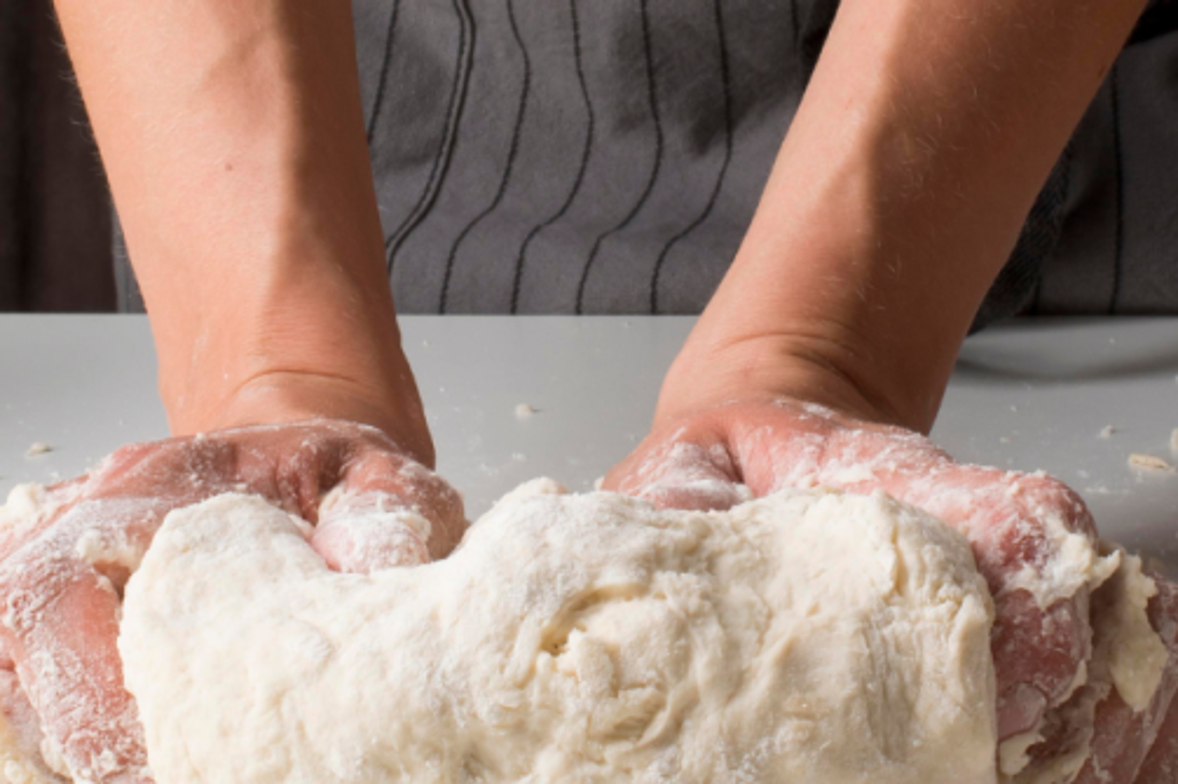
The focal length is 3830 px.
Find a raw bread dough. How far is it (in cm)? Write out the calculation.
Pixel: (581, 733)
Edge pixels: (146, 726), (1158, 677)
Size in pixels = sqrt((1158 - 146)^2 + (726 - 677)^2) = 1013 px
Physical size ≈ 23.0 cm
Depth = focal length * physical size / size in pixels = 3830 * 23.0 / 1013 = 87.0 cm
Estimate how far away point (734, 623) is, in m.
0.876
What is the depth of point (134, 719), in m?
0.888
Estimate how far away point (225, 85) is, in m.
1.033
